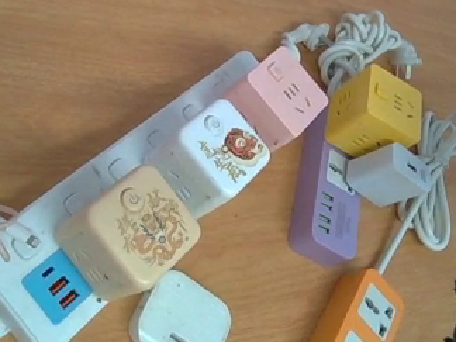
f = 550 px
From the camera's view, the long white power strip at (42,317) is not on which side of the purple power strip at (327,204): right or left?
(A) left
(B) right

B

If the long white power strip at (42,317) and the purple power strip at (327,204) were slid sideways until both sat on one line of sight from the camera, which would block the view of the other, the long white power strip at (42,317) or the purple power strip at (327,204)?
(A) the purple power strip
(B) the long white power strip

B

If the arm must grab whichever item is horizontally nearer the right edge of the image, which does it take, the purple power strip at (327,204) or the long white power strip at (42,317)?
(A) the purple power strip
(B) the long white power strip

A

